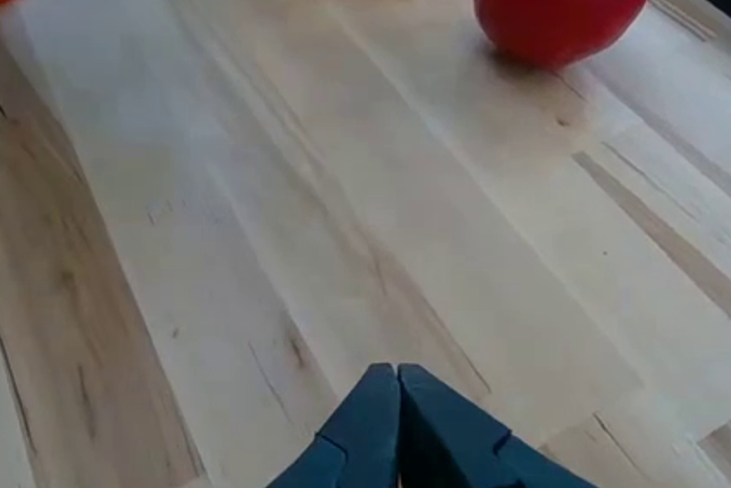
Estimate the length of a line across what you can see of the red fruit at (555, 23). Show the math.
Actual size ≈ 6.1 cm
Opposite edges: (480, 23), (631, 23)
Size in the image = 631 − 480 = 151 px
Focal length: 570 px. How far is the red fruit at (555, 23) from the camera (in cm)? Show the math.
Distance from the camera = focal length × actual size ÷ size in the image = 570 × 6.1 ÷ 151 = 23.0 cm
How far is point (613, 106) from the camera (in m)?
0.249
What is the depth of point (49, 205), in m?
0.209
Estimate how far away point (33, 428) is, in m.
0.166
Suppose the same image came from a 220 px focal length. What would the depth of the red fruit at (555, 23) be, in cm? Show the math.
Distance from the camera = focal length × actual size ÷ size in the image = 220 × 6.1 ÷ 151 = 8.9 cm
